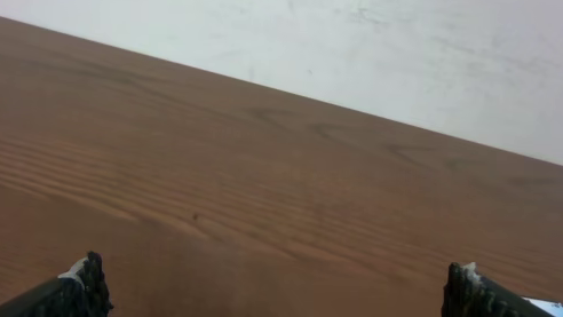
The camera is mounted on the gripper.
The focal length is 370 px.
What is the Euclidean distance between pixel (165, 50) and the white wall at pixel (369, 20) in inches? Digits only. 12.6
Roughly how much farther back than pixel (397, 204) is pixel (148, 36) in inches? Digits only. 6.2
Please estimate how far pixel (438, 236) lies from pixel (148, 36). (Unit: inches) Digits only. 19.8
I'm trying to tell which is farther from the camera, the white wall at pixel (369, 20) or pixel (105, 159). white wall at pixel (369, 20)
